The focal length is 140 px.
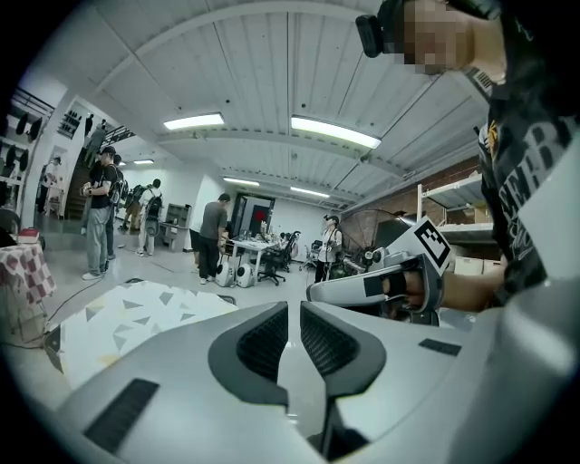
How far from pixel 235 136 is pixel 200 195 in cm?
202.7

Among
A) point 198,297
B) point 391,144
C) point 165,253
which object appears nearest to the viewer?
point 198,297

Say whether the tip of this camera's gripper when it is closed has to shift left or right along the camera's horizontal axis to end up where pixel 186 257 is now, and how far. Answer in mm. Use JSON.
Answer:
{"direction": "left", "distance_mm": 2565}

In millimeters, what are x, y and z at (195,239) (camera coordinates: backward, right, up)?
(-2138, -1710, -115)

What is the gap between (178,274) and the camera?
196.4 cm

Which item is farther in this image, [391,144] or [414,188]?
[414,188]

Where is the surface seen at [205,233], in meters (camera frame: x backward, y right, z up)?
(-1.984, -1.385, -0.002)

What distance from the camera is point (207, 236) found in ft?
6.509

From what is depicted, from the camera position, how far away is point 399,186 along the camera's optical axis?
7.657 ft

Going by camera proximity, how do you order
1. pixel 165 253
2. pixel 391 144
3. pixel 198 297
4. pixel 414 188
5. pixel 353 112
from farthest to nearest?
pixel 165 253 > pixel 414 188 > pixel 391 144 > pixel 353 112 > pixel 198 297

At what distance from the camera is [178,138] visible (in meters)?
2.224

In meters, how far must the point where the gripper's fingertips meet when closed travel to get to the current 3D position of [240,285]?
2.408

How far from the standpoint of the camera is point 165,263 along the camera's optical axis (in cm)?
215.3

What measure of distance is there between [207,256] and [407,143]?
3737 millimetres

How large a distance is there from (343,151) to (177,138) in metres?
3.726

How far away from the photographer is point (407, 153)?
5.715 feet

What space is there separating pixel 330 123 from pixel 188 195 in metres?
3.843

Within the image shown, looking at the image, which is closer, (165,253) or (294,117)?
(294,117)

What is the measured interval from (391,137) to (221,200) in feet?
9.715

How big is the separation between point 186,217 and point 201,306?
12.416 feet

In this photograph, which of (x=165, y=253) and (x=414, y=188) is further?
(x=165, y=253)

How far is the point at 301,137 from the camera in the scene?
7.813 feet

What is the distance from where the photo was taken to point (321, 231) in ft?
15.104

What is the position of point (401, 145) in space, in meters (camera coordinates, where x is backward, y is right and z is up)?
(-1.656, 1.794, 1.444)

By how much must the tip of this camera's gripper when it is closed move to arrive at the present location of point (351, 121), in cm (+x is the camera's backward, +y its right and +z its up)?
(-155.5, 90.9, 177.3)

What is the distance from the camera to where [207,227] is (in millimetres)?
1995

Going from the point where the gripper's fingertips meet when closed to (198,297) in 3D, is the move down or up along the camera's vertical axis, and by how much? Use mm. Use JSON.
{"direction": "down", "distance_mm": 277}
